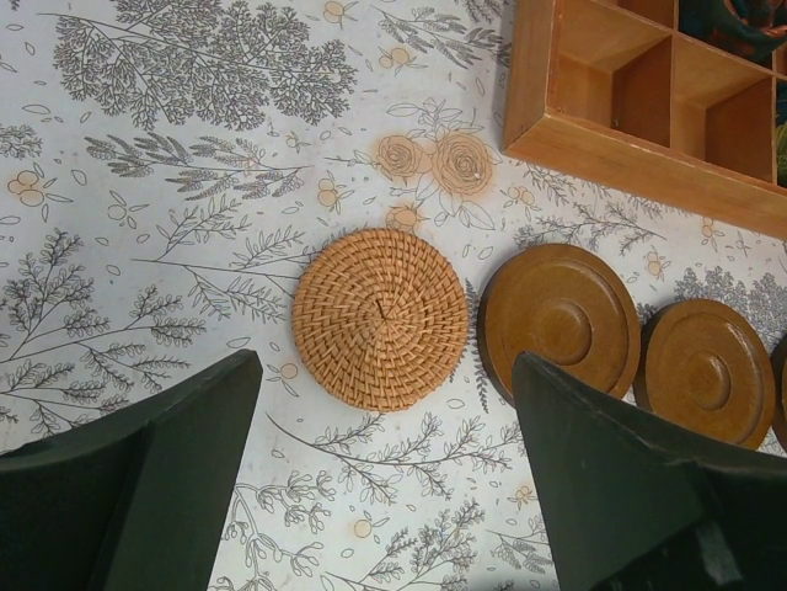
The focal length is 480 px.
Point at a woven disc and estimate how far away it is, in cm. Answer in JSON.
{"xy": [381, 304], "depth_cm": 26.0}
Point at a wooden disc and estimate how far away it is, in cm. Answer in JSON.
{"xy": [556, 304], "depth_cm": 29.2}
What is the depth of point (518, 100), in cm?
29.5
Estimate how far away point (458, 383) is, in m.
0.273
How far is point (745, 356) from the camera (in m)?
0.325
